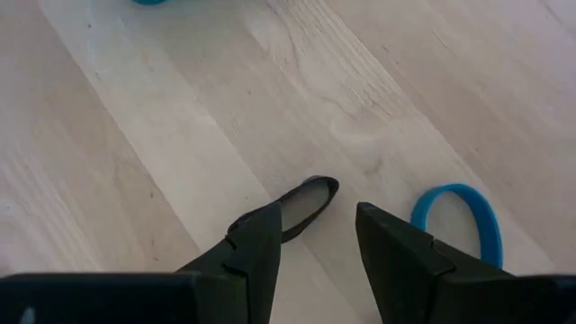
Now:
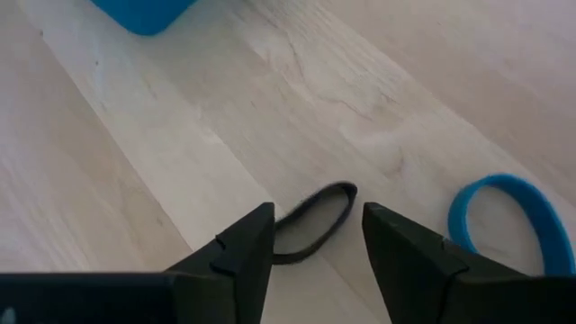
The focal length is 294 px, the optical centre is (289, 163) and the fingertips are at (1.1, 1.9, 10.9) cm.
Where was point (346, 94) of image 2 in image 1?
[337, 94]
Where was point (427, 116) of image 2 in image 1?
[408, 125]
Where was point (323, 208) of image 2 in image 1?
[305, 196]
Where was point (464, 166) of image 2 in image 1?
[430, 171]
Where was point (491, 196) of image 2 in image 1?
[449, 200]
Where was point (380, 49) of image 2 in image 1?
[374, 56]
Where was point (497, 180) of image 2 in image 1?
[456, 188]
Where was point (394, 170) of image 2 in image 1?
[372, 170]
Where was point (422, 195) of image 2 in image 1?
[393, 195]
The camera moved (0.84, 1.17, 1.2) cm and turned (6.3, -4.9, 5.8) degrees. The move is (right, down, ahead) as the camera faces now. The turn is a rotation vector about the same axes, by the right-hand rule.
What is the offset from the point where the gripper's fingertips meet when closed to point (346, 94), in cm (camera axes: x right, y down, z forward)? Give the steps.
Same point in image 1: (337, 94)
Lens distortion: small
Without the rotation = (337, 94) rotated by (-6.3, 4.9, -5.8) degrees = (356, 121)
Shift in y = 121 - 94 = 27 px
Pixels from centre = 121 - 163 = -42 px
Depth = (focal length * move down - pixels from centre * move ahead) / shift = (294 * 1.17 - (-42) * 1.2) / 27 = (343.98 - (-50.4)) / 27 = 394.38 / 27 = 14.6 cm
Right of the camera = (x - centre x) * depth / focal length = (346 - 289) * 14.6 / 294 = 2.8 cm
Down from the camera = (y - centre y) * depth / focal length = (94 - 163) * 14.6 / 294 = -3.4 cm
From the fingertips = (right, down, depth) - fingertips = (2.8, -3.4, 14.6) - (1.1, 1.9, 10.9) = (1.7, -5.3, 3.7) cm
Between the fingers? no
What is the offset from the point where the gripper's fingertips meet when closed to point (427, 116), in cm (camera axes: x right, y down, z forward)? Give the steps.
Same point in image 1: (408, 125)
Lens distortion: small
Without the rotation = (408, 125) rotated by (-6.3, 4.9, -5.8) degrees = (434, 143)
Shift in y = 143 - 116 = 27 px
Pixels from centre = 143 - 163 = -20 px
Depth = (focal length * move down - pixels from centre * move ahead) / shift = (294 * 1.17 - (-20) * 1.2) / 27 = (343.98 - (-24)) / 27 = 367.98 / 27 = 13.6 cm
Right of the camera = (x - centre x) * depth / focal length = (427 - 289) * 13.6 / 294 = 6.4 cm
Down from the camera = (y - centre y) * depth / focal length = (116 - 163) * 13.6 / 294 = -2.2 cm
From the fingertips = (right, down, depth) - fingertips = (6.4, -2.2, 13.6) - (1.1, 1.9, 10.9) = (5.3, -4.1, 2.7) cm
Between the fingers? no
